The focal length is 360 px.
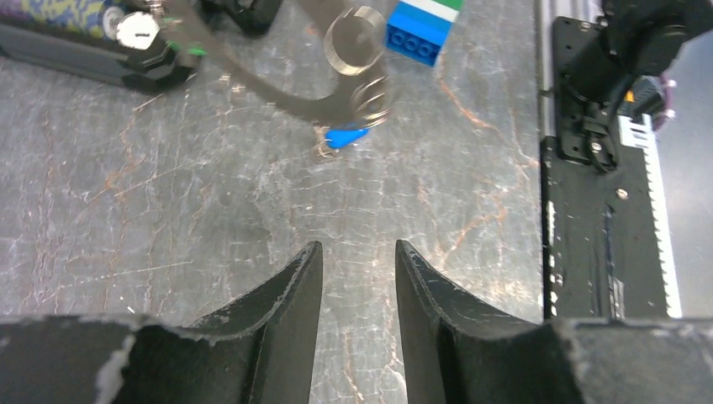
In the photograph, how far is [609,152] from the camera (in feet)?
1.255

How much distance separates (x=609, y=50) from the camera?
349 mm

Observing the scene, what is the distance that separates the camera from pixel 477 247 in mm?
340

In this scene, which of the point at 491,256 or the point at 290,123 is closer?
the point at 491,256

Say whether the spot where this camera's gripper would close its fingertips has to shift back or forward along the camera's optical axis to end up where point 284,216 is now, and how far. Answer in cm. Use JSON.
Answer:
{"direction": "forward", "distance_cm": 18.0}

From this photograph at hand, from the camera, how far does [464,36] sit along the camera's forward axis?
43.0 cm

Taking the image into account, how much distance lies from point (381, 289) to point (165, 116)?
0.263m

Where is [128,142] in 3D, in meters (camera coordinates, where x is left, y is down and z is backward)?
(0.218, -0.056, -0.337)

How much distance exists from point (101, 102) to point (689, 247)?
23.61 inches

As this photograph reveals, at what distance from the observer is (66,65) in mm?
337

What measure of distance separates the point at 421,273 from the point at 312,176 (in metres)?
0.252

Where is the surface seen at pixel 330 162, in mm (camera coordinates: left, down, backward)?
(31, -39, -353)

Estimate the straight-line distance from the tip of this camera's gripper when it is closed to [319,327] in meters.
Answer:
0.176

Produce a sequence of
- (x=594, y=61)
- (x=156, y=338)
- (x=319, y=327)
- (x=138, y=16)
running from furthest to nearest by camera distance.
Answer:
(x=594, y=61) → (x=138, y=16) → (x=319, y=327) → (x=156, y=338)

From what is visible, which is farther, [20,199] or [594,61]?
[594,61]

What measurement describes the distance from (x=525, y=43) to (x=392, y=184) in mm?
259

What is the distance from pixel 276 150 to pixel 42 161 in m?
0.205

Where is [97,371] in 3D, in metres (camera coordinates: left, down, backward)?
(0.023, 0.014, -0.031)

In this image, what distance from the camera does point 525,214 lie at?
35.8 cm

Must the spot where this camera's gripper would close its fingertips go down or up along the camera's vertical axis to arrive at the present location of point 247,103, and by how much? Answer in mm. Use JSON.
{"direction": "up", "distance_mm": 118}

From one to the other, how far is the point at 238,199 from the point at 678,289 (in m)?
0.425

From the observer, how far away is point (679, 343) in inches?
1.25

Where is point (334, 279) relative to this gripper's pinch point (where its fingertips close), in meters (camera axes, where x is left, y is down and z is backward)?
(0.022, 0.047, -0.166)

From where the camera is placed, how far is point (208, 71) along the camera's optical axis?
373 millimetres

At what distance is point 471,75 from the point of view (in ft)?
1.348

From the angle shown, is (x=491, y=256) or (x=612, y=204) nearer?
(x=491, y=256)

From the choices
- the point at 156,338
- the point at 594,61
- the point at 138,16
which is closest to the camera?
the point at 156,338
